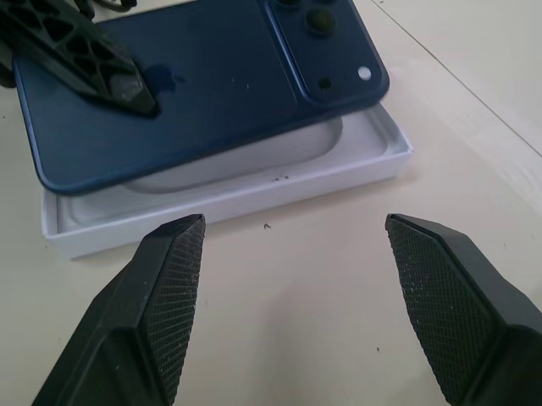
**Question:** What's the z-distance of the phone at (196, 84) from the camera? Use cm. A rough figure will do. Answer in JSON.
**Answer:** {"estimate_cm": 15}

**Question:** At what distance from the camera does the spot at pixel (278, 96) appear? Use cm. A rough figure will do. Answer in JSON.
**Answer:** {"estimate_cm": 15}

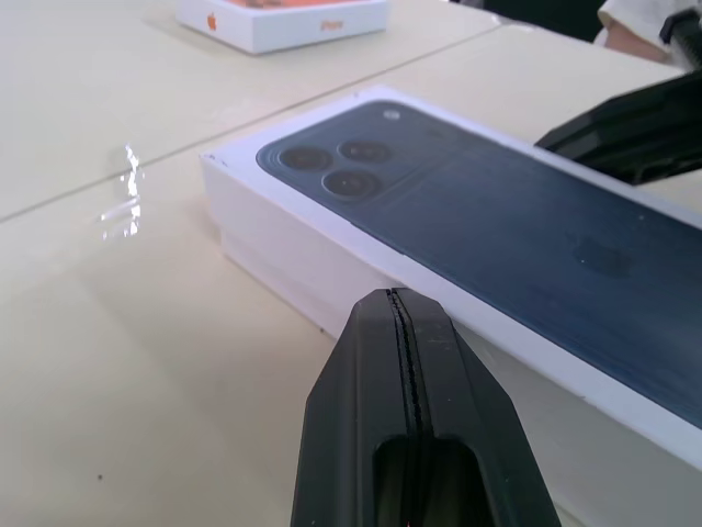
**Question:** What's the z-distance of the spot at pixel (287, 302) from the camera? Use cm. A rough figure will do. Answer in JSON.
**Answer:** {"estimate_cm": 15}

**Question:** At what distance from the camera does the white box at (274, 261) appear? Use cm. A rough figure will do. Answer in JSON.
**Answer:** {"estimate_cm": 14}

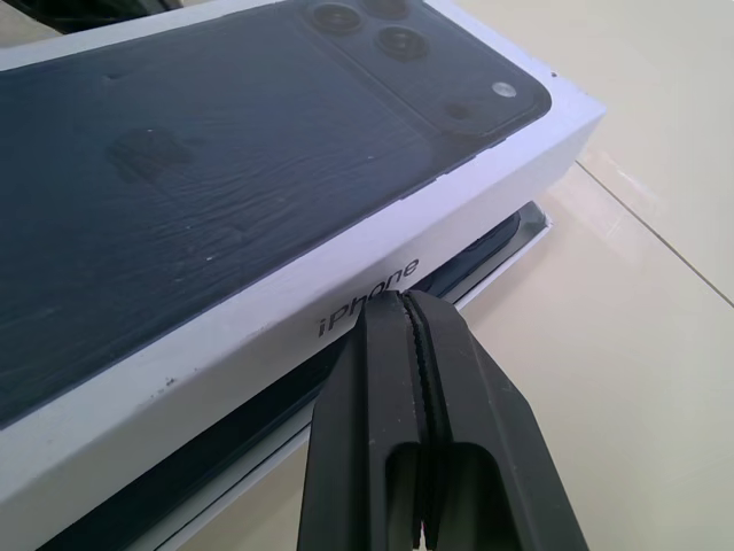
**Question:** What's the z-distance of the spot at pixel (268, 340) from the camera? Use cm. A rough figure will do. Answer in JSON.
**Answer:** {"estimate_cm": 8}

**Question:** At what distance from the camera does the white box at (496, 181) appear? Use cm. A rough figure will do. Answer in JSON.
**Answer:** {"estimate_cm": 10}

